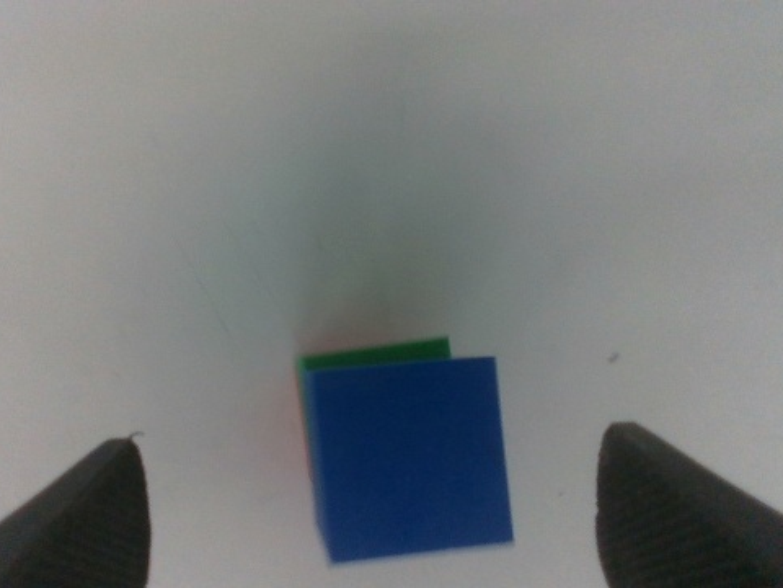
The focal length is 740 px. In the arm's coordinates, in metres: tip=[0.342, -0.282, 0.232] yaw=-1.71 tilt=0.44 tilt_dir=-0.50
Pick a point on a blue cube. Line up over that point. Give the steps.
Blue cube: pixel (410, 458)
Where the gripper would land: (316, 419)
Offset right in the image ≈ 0.026 m
Offset up in the image ≈ -0.012 m
Image right, in the arm's axes = (cos(yaw), sin(yaw)) = (cos(-1.71), sin(-1.71)) = (-0.139, -0.990)
Image up, in the arm's axes = (-sin(yaw), cos(yaw)) = (0.990, -0.139)
Move = offset right · image right + offset up · image up = 0.026 · (-0.139, -0.990) + (-0.012) · (0.990, -0.139) = (-0.015, -0.024) m
Goal = tip + move = (0.342, -0.282) + (-0.015, -0.024) = (0.327, -0.306) m
Distance to move = √((-0.015)² + (-0.024)²) = 0.028 m
Lined up before moving (within 0.02 m)? 0.028 ≥ 0.02, so no
